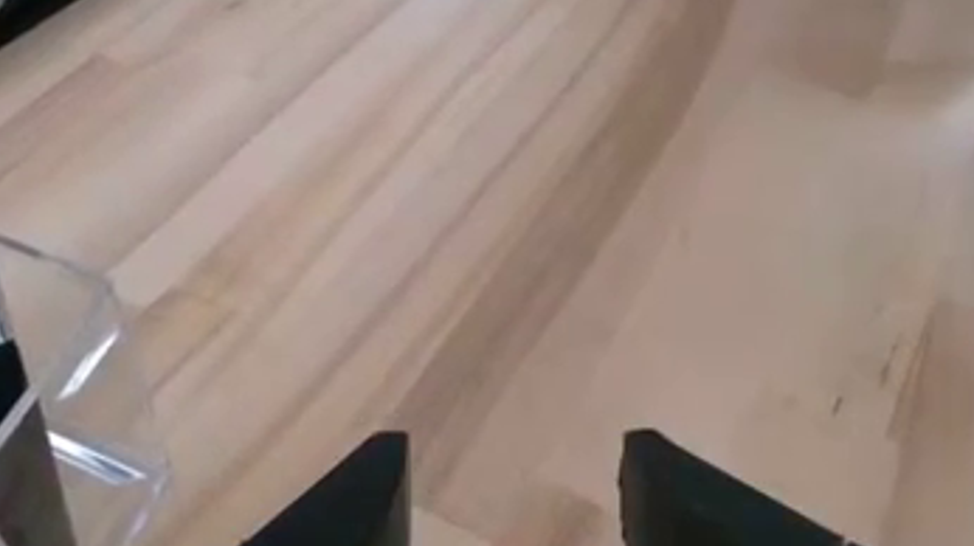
From the gripper, is the handle at (43, 519) toward the right or left edge of the image?
[1] right [2] left
2
Will moving the gripper forward by 4.1 centimeters overshoot the handle at (43, 519) at the fingertips?
[1] No [2] Yes
1
